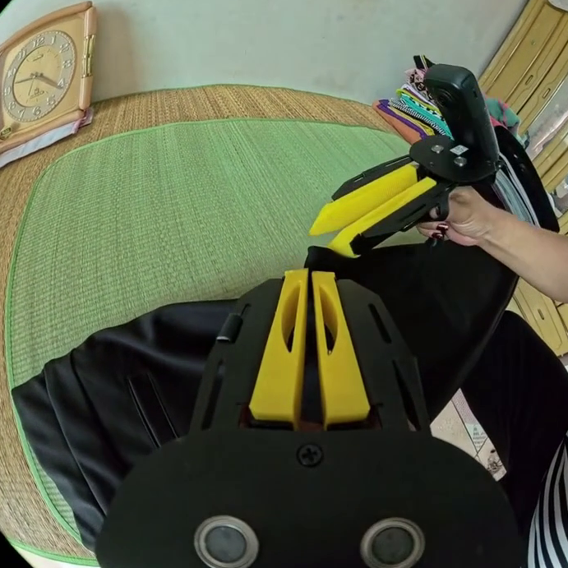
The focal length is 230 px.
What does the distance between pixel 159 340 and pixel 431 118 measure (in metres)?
1.019

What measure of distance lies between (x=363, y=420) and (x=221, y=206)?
1.100ft

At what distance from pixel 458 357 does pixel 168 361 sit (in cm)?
37.9

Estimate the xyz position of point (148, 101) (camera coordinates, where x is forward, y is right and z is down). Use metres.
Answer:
(0.444, -0.380, -0.477)

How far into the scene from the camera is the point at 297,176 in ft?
1.341

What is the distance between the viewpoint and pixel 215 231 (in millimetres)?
309

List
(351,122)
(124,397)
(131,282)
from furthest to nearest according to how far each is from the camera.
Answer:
(351,122) → (131,282) → (124,397)

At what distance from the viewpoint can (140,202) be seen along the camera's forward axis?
0.301 metres

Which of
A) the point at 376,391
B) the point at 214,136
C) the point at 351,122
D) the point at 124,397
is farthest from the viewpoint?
the point at 351,122

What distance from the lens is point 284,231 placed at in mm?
339

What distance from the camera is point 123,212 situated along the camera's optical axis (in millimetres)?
286

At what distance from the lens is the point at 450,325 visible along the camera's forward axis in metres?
0.301

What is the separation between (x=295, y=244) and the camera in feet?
1.088

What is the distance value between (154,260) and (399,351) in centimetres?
28.8

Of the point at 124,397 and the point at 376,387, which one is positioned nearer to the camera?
the point at 376,387

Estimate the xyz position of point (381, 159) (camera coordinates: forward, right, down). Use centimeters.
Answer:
(54.7, 26.3, -34.7)

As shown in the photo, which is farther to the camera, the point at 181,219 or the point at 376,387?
the point at 181,219

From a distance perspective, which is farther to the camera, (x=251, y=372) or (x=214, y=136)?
(x=214, y=136)

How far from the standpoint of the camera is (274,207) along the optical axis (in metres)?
0.356

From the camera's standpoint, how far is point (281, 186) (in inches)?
15.12

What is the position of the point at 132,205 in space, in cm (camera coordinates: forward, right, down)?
(29.5, -22.8, -11.5)

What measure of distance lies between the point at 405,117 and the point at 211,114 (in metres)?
0.734

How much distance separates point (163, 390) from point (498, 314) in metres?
0.533
